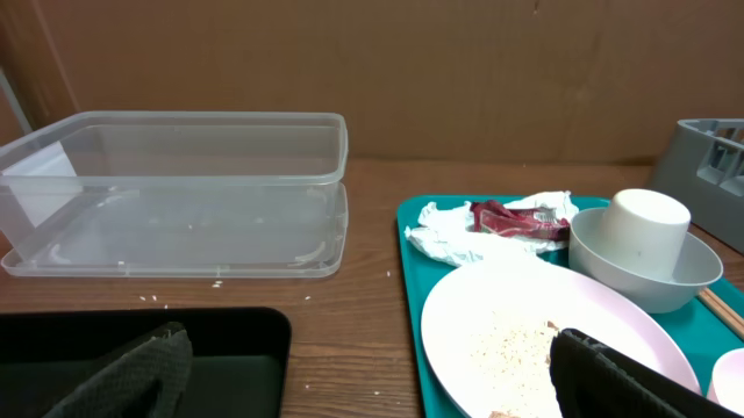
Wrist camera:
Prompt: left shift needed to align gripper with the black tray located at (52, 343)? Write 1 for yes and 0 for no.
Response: 1

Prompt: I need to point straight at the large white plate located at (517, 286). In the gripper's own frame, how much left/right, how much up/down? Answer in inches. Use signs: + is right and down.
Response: (5.0, 5.3)

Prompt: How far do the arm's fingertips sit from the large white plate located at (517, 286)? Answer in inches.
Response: 10.7

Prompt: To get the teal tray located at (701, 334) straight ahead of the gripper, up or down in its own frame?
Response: down

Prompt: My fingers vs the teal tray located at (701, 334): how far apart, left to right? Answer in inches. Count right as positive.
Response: 10.7

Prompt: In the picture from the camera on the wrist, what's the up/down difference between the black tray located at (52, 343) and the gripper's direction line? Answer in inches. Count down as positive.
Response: 5.0

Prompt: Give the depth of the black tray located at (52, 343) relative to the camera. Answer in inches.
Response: 10.3

